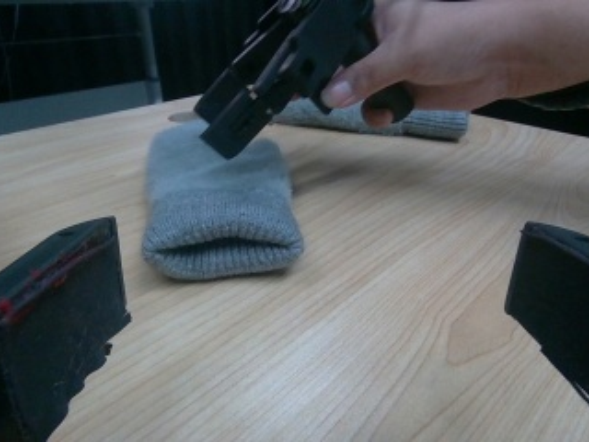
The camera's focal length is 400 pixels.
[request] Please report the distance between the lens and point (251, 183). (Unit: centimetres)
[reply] 25.1 cm, roughly.
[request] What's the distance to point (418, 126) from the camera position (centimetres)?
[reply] That's 40.6 cm.
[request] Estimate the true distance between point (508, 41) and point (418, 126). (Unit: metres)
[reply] approx 0.182 m
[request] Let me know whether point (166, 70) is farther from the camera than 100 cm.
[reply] Yes.
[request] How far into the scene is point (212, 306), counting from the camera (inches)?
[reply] The camera is 7.6 in from point (212, 306).
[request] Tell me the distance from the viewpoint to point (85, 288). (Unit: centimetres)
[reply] 7.3 cm or so.
